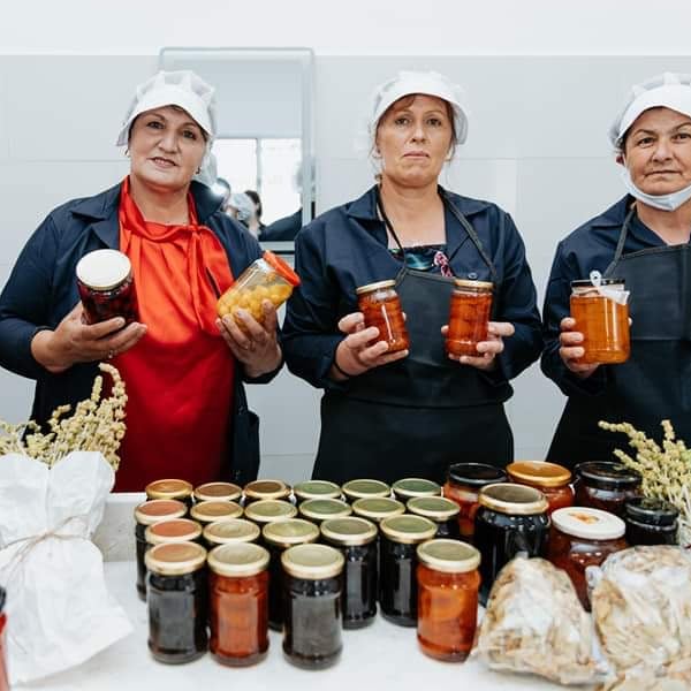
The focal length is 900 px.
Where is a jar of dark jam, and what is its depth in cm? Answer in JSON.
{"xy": [312, 606], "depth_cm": 92.6}
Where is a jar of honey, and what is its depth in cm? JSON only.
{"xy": [447, 599], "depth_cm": 94.3}
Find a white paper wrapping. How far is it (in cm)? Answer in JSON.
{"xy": [50, 559], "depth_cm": 96.9}
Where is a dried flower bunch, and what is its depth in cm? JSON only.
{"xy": [52, 443], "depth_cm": 113.2}
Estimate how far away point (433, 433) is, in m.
1.614
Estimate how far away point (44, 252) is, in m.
1.669
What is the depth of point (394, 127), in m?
1.677
